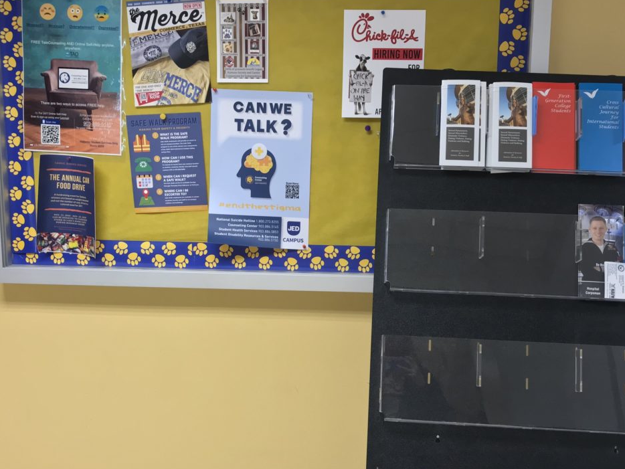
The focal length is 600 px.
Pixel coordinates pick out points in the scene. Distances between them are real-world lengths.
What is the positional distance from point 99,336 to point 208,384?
1.28 ft

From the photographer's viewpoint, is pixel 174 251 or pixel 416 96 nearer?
pixel 416 96

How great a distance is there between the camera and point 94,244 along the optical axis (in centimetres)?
192

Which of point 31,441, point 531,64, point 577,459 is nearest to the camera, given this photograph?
point 577,459

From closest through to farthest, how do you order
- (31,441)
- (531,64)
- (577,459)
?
(577,459) → (531,64) → (31,441)

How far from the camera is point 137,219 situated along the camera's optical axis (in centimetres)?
191

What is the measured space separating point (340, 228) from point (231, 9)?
72cm

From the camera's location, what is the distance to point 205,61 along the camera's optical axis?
72.6 inches

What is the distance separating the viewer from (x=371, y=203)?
1.82m

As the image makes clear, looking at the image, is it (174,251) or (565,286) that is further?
(174,251)

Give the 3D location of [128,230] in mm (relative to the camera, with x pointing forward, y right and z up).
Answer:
(1921, -578, 10)

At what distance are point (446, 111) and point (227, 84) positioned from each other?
71 centimetres

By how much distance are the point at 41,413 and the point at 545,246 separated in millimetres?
1691

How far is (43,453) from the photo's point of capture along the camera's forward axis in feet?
6.68

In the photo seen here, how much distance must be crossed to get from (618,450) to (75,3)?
1.93 m

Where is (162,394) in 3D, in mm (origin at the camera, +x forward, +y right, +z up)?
(1979, -495, -530)

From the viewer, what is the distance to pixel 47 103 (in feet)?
6.23

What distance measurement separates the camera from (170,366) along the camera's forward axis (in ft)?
6.46

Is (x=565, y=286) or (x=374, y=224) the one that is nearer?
(x=565, y=286)

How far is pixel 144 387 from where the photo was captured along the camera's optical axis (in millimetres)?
1983

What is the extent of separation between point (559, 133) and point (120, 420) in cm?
161

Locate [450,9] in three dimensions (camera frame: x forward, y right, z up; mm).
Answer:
(1741, 396, 642)

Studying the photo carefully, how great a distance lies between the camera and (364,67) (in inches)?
70.1
